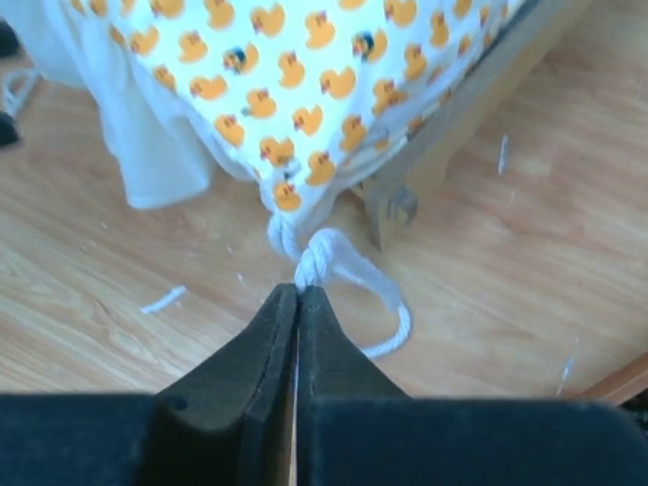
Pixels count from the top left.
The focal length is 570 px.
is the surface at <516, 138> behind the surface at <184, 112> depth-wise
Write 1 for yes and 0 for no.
1
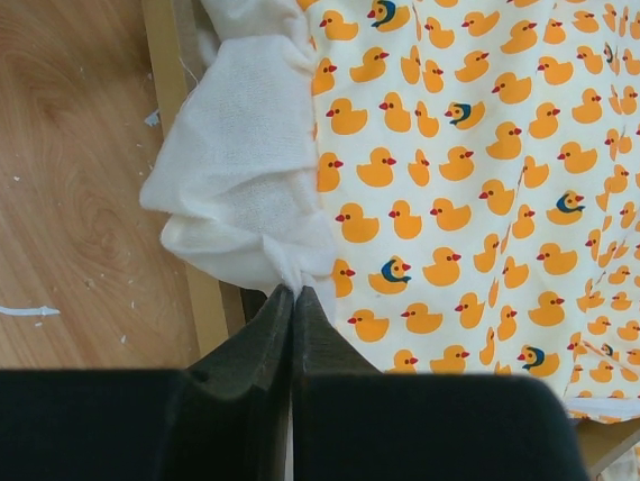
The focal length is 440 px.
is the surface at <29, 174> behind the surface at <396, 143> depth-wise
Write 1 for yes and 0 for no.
1
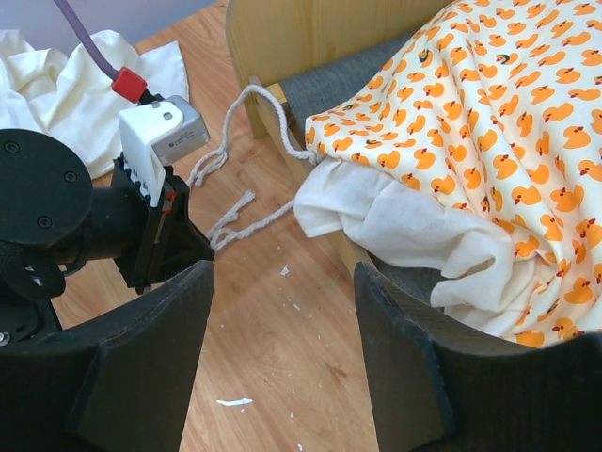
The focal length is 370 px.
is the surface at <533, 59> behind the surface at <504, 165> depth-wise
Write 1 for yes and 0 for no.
1
